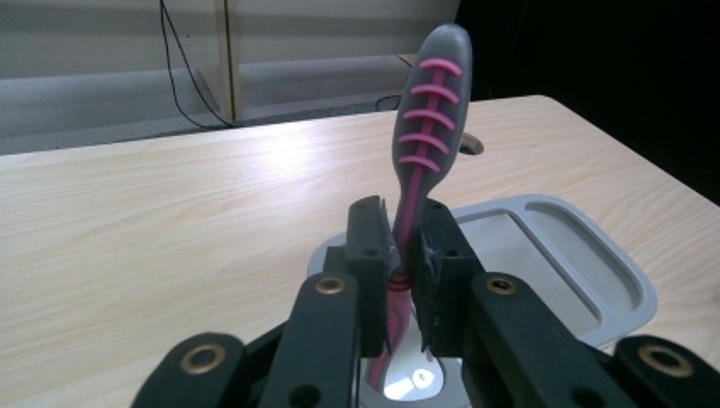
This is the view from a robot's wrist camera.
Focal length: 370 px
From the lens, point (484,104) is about 53.9 centimetres away.
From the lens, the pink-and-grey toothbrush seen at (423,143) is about 8.5 centimetres away.
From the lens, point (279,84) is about 168.0 centimetres away.
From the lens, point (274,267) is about 27.5 centimetres away.
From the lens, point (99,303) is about 23.4 centimetres away.
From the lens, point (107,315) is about 22.9 centimetres away.
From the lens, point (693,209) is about 42.9 centimetres away.
